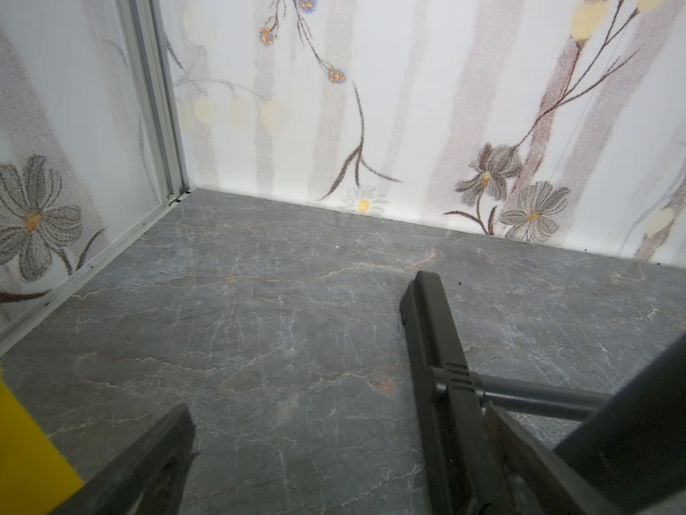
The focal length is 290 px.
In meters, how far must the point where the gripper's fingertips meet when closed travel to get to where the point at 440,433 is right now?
0.107

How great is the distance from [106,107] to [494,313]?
49.5cm

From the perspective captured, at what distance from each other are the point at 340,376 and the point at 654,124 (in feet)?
1.689

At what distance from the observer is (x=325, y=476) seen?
167mm

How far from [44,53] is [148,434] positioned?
0.381 m

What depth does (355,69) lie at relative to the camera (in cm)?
38.3

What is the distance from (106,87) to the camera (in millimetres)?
337

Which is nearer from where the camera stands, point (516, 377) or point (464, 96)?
point (516, 377)

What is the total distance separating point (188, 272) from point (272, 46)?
293 mm

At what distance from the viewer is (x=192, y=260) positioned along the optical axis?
295mm

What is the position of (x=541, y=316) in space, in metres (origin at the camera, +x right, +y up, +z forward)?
(0.208, -0.058, 0.305)

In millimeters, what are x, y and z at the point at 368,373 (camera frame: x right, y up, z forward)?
(19, -83, 222)

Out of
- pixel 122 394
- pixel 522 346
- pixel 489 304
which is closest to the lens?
pixel 122 394

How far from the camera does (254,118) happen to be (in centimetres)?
41.8

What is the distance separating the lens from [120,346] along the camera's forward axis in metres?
0.210

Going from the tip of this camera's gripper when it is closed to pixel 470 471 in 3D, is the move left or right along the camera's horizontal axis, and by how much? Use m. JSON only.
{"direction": "right", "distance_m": 0.065}

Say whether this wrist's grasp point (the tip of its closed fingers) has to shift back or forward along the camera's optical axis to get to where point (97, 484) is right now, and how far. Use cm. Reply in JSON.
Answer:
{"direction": "back", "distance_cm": 3.3}

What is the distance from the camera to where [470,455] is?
15.1 centimetres

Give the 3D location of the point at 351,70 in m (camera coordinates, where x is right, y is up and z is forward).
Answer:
(0.011, 0.235, 0.383)

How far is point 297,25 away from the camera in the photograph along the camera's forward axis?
358 millimetres

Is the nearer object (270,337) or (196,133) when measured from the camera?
(270,337)

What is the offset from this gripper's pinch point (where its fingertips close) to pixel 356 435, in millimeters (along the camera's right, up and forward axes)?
(10, -57, 90)

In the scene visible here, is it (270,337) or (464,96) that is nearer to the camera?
(270,337)

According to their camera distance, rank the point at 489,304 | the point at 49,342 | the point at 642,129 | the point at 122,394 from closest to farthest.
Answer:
1. the point at 122,394
2. the point at 49,342
3. the point at 489,304
4. the point at 642,129

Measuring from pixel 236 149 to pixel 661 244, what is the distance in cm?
68.7

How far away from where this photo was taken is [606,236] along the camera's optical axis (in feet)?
1.524

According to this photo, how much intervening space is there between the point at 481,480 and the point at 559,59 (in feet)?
1.468
